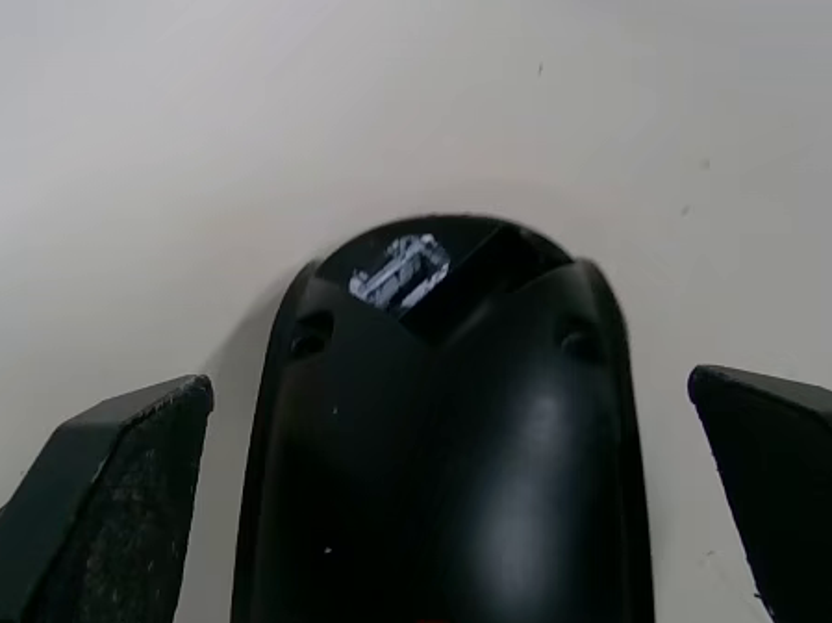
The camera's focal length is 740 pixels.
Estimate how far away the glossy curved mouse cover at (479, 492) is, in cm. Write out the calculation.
Real size ≈ 5.4 cm
Edges: (245, 492), (642, 492)
Size in the image = 642 - 245 = 397 px
Depth = focal length * real size / size in the image = 740 * 5.4 / 397 = 10.1 cm
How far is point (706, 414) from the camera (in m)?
0.099
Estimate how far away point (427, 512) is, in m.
0.093
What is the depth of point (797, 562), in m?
0.076
